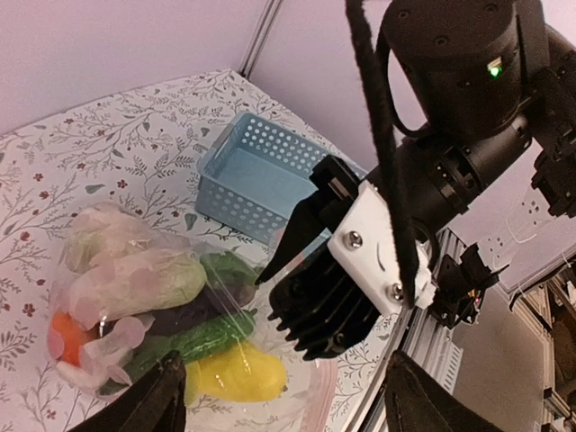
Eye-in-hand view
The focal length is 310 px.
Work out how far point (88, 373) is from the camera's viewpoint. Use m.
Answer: Estimated at 0.188 meters.
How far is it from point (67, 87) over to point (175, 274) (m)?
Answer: 0.469 meters or so.
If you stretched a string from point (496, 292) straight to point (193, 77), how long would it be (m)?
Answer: Around 0.973 meters.
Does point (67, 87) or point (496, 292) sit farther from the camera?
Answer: I think point (496, 292).
